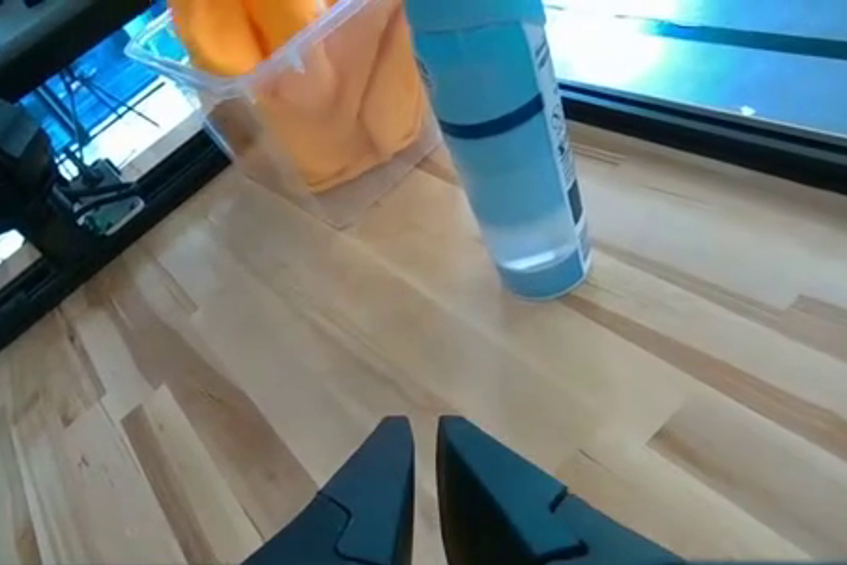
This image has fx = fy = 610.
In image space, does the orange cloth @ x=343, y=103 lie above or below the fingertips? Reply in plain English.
The orange cloth @ x=343, y=103 appears above the fingertips in the picture.
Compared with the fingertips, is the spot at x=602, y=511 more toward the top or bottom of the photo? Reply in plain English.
The spot at x=602, y=511 is nearer the bottom of the photo than the fingertips.
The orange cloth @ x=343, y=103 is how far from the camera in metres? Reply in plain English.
Roughly 0.454 metres.
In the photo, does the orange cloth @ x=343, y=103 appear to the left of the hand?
yes
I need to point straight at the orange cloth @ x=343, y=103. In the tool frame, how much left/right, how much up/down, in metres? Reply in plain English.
Shift 0.034 metres to the left and 0.061 metres up.
